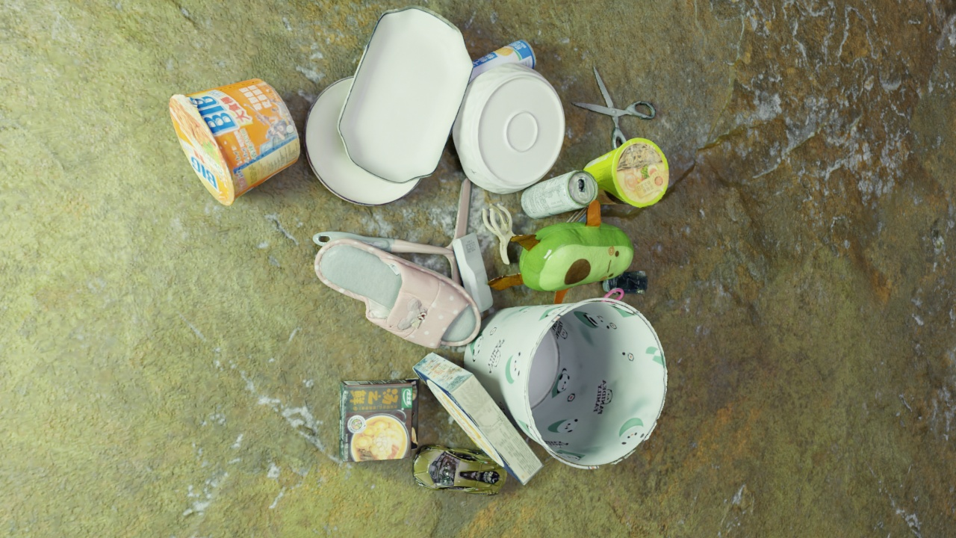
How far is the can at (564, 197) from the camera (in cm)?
109.3
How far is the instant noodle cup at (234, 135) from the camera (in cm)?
89.8
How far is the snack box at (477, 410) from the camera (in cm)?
101.4
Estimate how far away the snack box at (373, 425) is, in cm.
102.8
